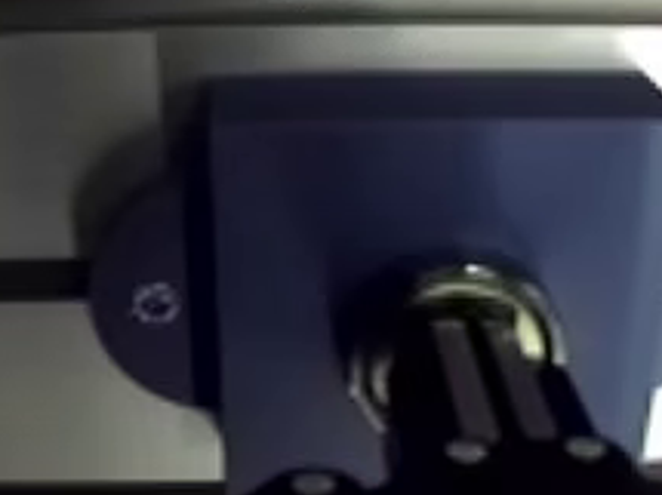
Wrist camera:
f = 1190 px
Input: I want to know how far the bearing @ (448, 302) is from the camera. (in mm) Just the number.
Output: 178
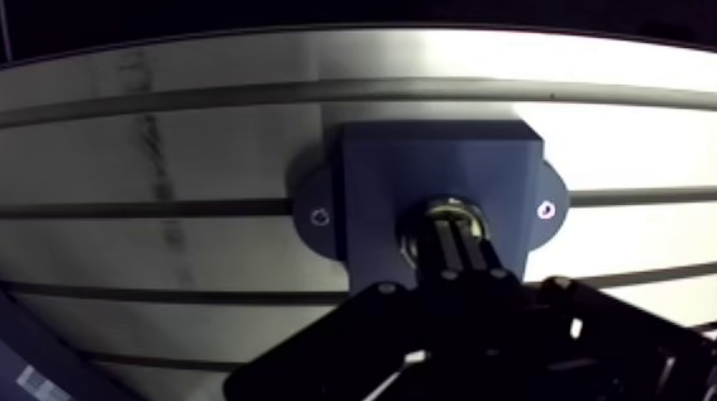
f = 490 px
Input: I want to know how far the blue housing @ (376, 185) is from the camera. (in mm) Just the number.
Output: 176
